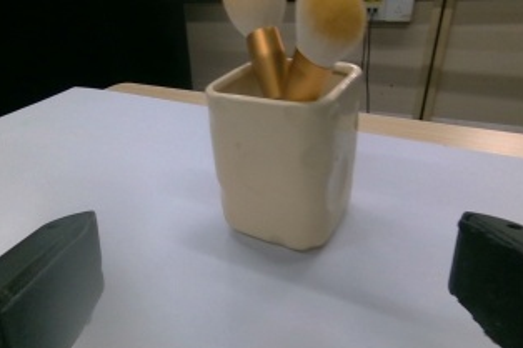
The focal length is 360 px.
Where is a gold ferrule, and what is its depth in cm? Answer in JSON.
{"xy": [308, 75], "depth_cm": 18.4}
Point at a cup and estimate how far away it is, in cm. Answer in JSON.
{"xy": [283, 142], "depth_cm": 20.2}
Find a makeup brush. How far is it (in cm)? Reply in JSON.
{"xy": [268, 64], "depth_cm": 23.9}
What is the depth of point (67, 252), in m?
0.073
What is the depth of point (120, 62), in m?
1.207
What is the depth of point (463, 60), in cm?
122.2
